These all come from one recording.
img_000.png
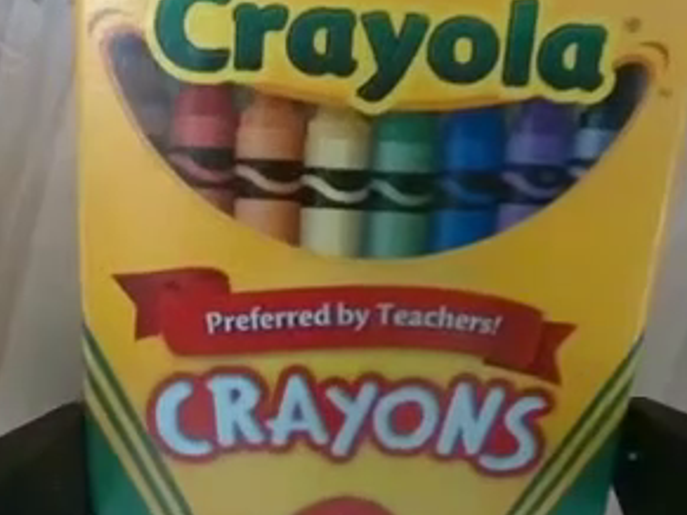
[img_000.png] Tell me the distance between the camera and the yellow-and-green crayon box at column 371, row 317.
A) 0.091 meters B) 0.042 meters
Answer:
A
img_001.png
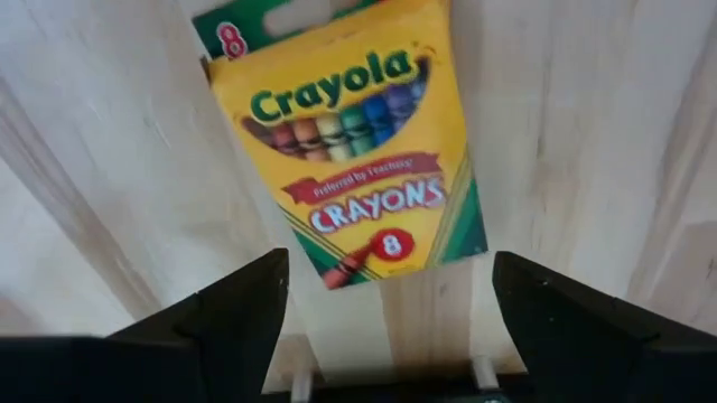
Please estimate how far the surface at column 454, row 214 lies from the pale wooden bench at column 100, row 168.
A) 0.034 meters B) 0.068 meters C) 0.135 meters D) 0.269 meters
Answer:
C
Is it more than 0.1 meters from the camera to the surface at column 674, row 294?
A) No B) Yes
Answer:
B
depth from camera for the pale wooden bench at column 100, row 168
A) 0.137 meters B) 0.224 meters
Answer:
A
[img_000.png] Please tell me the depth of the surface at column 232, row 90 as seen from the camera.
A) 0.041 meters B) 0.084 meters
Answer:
B
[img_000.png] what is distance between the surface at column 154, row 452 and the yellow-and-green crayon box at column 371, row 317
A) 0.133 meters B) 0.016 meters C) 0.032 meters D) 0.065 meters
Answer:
C
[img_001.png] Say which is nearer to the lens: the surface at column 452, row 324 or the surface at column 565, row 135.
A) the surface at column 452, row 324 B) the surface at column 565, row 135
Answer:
B
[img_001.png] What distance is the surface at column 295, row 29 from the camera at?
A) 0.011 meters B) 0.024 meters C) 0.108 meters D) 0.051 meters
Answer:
C
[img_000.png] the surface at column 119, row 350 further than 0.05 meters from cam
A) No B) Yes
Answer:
B
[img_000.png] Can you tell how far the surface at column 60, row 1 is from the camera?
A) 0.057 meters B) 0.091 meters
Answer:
B
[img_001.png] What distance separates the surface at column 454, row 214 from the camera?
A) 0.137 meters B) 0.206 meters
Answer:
A
